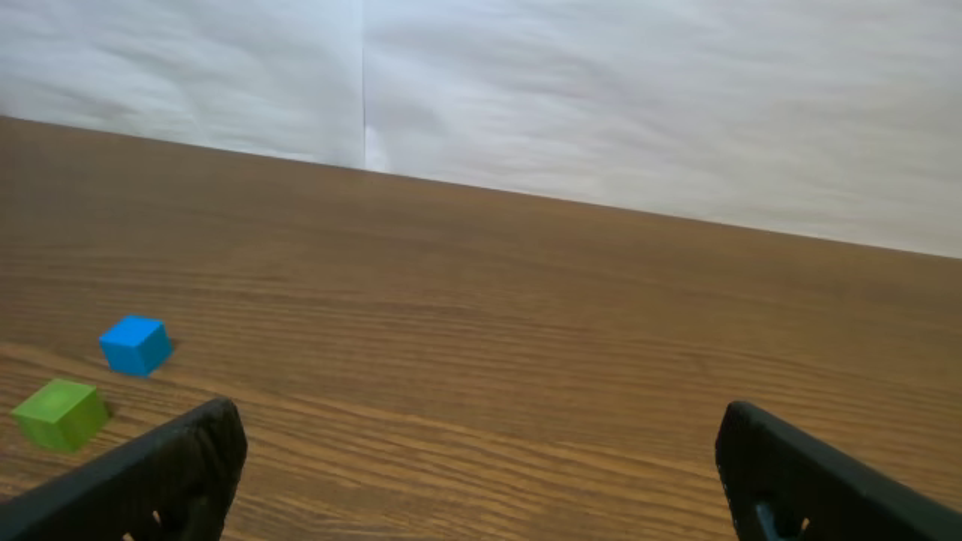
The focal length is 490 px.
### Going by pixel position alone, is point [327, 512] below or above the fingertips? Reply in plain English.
In the image, point [327, 512] is below the fingertips.

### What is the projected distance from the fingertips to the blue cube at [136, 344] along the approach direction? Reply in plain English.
The forward distance from the fingertips along the gripper's axis to the blue cube at [136, 344] is 17.5 cm.

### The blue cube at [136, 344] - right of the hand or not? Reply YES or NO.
NO

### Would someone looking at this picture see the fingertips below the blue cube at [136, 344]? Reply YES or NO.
YES.

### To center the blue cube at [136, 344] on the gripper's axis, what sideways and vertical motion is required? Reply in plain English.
The in-plane displacement from the gripper axis to the blue cube at [136, 344] amounts to 22.2 cm left and 11.2 cm down.

